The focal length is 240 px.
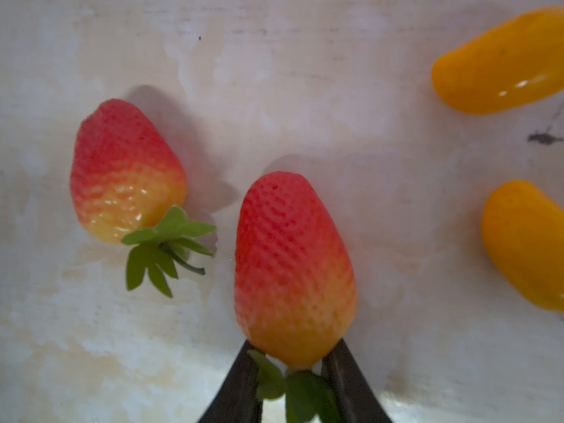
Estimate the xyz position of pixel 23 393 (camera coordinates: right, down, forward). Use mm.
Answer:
(-134, 89, 134)

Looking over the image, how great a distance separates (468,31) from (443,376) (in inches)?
4.69

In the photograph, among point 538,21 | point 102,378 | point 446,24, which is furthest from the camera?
point 102,378

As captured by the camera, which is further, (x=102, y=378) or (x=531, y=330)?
(x=102, y=378)

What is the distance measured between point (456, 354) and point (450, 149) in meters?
0.07

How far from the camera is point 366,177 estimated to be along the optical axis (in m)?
0.09

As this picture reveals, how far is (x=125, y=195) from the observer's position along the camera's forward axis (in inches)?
3.26

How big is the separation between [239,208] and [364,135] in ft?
0.19

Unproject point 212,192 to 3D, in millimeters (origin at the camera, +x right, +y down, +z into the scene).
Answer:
(-30, -8, 106)

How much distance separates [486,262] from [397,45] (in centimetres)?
8.2

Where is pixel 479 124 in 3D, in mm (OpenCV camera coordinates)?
(72, -30, 81)

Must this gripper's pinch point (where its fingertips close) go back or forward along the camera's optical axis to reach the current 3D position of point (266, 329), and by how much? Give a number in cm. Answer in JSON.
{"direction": "back", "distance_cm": 2.4}

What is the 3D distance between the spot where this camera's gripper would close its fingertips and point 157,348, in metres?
0.07

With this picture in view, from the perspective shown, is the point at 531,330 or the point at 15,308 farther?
the point at 15,308

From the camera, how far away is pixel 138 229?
8.6 cm

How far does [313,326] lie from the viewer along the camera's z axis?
0.232 feet

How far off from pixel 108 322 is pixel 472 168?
6.70 inches

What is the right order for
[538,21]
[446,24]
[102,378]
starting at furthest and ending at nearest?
[102,378], [446,24], [538,21]

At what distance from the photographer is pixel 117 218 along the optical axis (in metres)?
0.08

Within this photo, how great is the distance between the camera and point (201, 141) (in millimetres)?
107

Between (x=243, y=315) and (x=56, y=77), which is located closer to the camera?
(x=243, y=315)

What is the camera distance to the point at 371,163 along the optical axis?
0.297 ft

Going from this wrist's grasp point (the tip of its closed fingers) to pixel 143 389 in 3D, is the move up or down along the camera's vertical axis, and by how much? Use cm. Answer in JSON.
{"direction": "down", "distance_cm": 3.0}

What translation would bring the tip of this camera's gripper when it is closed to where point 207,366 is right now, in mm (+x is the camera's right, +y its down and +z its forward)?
(-38, 16, 12)

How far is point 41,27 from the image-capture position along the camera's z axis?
0.412 feet

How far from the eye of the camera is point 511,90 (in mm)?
67

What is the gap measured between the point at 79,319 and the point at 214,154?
104 mm
